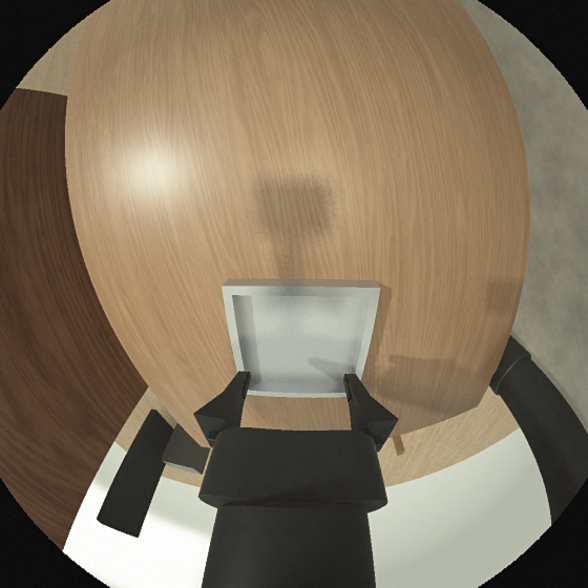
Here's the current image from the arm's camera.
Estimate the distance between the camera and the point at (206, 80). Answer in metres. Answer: roughly 0.102 m
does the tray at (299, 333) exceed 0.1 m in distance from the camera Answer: yep
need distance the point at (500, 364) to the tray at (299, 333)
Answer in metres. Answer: roughly 0.320 m
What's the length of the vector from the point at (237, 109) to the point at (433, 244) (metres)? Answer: roughly 0.189 m
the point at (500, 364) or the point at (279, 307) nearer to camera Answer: the point at (279, 307)
